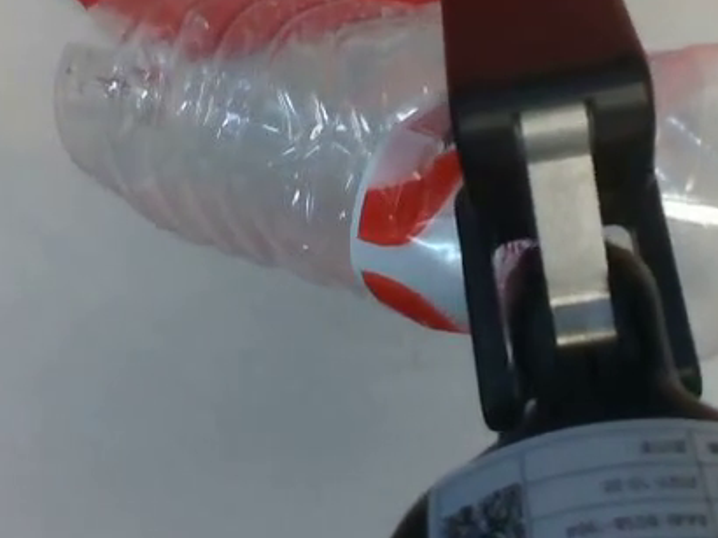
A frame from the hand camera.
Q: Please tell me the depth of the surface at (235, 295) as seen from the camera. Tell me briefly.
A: Maybe 52.6 cm.
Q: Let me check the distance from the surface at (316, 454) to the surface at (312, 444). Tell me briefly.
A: Just about 0.8 cm.
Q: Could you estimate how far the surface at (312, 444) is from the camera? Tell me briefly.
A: 57.3 cm, roughly.
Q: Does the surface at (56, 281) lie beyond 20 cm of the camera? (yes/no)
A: yes
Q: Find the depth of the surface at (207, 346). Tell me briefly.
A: Roughly 54.5 cm from the viewpoint.
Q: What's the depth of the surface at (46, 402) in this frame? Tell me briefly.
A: Approximately 57.6 cm.
